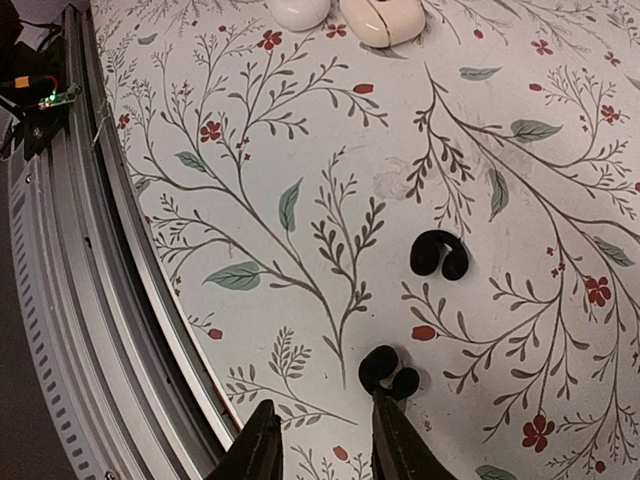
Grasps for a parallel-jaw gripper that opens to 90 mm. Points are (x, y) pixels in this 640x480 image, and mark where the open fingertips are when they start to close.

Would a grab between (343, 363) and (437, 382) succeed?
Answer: Yes

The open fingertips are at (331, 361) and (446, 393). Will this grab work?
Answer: Yes

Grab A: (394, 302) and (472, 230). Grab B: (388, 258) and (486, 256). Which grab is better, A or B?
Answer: B

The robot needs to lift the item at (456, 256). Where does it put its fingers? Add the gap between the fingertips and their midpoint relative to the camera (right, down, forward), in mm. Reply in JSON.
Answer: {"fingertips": [[395, 230], [485, 286]], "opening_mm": 49, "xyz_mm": [53, 9, 147]}

